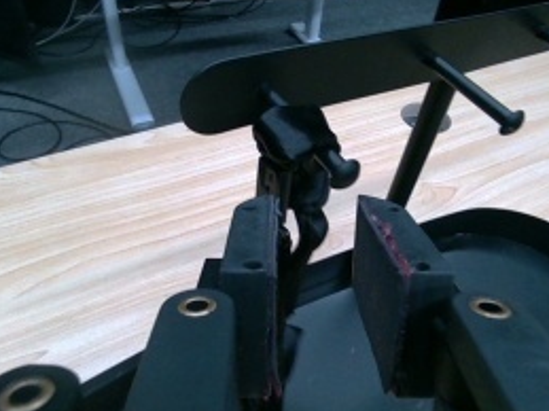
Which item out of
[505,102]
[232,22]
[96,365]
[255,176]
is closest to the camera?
[96,365]

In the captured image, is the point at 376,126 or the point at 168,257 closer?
the point at 168,257

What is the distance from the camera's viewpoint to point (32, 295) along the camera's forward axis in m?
0.293

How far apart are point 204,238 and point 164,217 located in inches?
1.45

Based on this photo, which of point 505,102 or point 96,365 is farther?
point 505,102

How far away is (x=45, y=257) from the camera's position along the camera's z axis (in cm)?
31.4

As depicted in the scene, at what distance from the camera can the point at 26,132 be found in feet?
4.433

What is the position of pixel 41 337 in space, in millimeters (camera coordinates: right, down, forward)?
(-141, 80, 275)

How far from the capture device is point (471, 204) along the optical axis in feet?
1.237

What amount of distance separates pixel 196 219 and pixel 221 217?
1.9 cm

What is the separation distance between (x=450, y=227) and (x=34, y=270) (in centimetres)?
29.1

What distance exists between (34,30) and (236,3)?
0.815 metres

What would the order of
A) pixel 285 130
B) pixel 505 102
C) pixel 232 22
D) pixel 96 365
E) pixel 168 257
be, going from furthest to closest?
pixel 232 22 → pixel 505 102 → pixel 168 257 → pixel 96 365 → pixel 285 130

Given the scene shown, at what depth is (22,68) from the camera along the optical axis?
1.567m

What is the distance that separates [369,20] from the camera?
1.989 meters

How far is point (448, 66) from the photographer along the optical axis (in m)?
0.156

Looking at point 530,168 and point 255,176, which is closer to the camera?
point 255,176

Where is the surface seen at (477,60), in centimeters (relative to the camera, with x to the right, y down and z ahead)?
(8.0, -5.7, 18.1)

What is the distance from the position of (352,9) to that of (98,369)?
6.828ft

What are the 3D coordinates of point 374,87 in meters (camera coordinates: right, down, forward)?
(0.034, -0.041, 0.160)

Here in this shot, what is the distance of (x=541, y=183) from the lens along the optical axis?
400mm

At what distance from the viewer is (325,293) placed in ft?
1.000

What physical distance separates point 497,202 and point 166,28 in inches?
67.29
